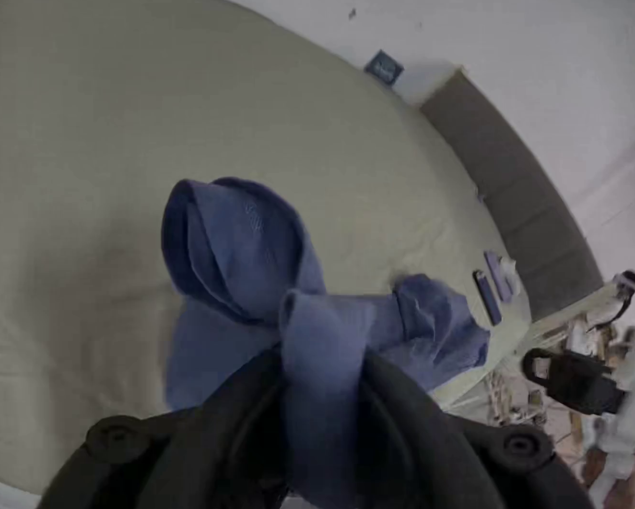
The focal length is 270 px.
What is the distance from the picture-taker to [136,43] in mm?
298

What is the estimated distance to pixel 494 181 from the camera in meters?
0.863

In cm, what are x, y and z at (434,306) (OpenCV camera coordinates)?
(17.0, 8.0, 37.4)

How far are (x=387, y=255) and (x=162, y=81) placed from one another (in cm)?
44.8

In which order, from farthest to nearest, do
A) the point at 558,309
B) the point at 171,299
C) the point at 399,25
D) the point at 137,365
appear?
the point at 399,25 → the point at 558,309 → the point at 171,299 → the point at 137,365

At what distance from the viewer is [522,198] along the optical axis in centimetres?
78.0

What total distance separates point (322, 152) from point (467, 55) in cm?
122.1

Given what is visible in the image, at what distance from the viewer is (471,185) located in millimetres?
913

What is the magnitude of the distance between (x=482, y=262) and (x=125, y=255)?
809 mm

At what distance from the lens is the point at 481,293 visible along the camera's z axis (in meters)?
0.602

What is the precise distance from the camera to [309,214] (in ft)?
1.211

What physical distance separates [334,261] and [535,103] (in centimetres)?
199.6

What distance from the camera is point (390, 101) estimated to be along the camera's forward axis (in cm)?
92.7

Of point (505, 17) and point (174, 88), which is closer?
point (174, 88)

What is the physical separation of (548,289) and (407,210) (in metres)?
0.635

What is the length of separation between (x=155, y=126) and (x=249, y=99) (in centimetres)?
19.5

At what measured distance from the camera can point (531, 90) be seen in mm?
1172

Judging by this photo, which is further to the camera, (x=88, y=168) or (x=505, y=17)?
(x=505, y=17)

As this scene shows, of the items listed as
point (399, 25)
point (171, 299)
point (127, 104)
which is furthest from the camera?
point (399, 25)

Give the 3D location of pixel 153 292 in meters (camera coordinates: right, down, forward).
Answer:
(-0.142, 0.037, 0.210)

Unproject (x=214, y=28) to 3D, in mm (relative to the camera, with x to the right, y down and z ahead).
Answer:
(-254, -525, 462)

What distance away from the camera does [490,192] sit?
871mm

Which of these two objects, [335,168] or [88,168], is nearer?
[88,168]
